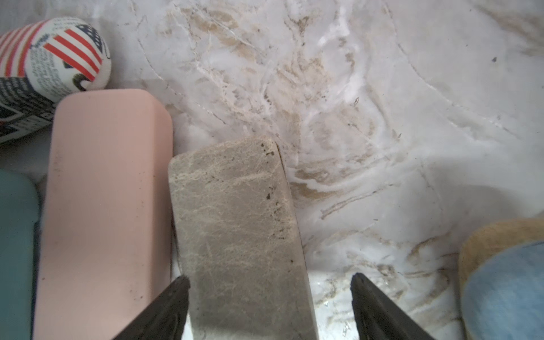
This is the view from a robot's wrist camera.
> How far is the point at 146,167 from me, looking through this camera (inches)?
4.7 in.
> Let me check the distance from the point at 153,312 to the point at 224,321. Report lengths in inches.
1.6 in.
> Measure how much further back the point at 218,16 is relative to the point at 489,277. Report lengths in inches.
2.9 in.
